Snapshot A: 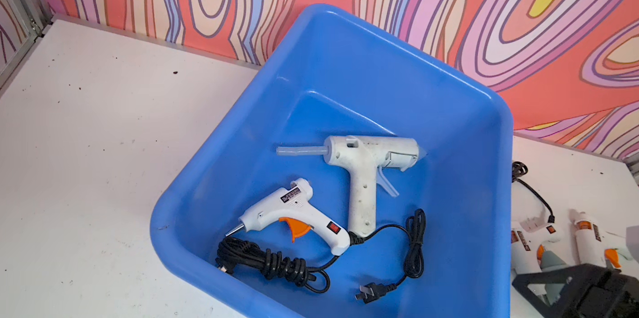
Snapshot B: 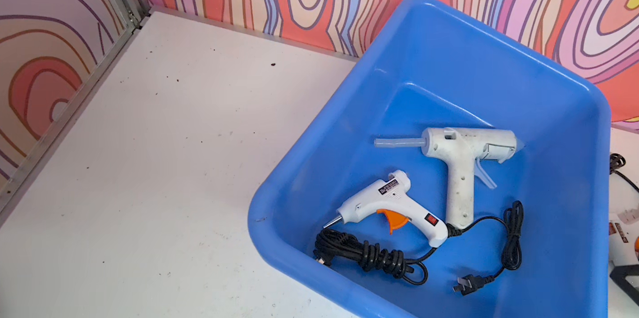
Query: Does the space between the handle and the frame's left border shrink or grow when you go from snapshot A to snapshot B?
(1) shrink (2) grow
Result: 2
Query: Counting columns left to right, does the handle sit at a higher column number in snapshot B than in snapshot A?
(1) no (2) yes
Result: 2
